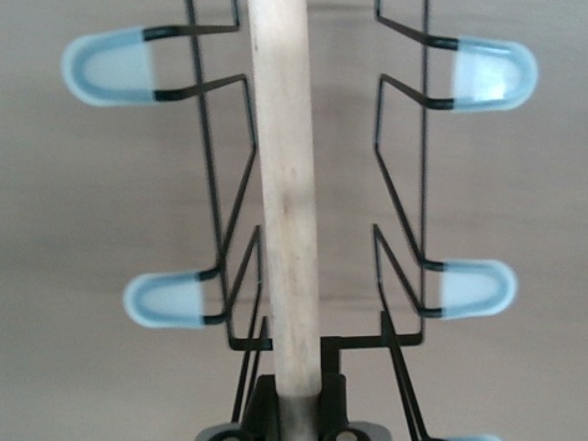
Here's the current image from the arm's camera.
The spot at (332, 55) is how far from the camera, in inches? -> 13.9
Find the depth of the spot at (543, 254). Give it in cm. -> 39.4
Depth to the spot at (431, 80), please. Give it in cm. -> 35.4
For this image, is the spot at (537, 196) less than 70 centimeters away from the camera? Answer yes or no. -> yes
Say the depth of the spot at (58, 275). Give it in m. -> 0.440
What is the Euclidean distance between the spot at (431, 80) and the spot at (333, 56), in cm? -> 7.5
